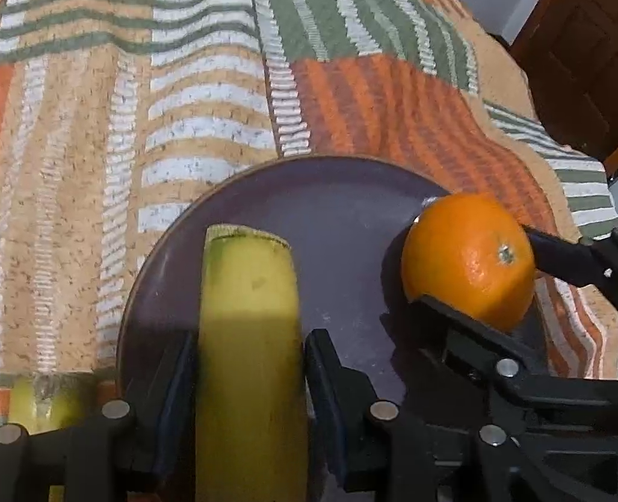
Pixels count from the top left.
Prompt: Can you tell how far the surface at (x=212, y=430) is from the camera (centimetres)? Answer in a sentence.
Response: From where the picture was taken, the surface at (x=212, y=430) is about 9.8 cm away.

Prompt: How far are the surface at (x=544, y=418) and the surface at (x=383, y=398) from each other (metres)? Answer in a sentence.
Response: The Euclidean distance from the surface at (x=544, y=418) to the surface at (x=383, y=398) measures 0.073 m.

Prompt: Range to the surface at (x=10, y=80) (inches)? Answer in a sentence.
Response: From the viewpoint of this photo, the surface at (x=10, y=80) is 6.0 in away.

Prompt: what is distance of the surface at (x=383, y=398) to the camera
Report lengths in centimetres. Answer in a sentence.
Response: The camera is separated from the surface at (x=383, y=398) by 14.5 cm.

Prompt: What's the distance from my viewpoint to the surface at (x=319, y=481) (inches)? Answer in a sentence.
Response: From the viewpoint of this photo, the surface at (x=319, y=481) is 4.8 in away.

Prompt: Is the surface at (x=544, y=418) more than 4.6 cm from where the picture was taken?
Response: Yes.

